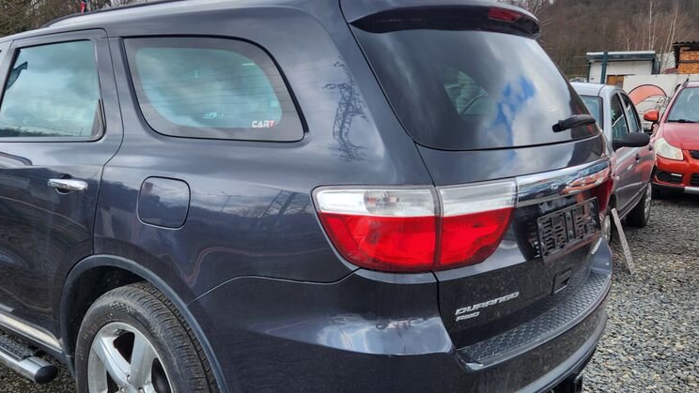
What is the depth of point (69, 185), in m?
2.325
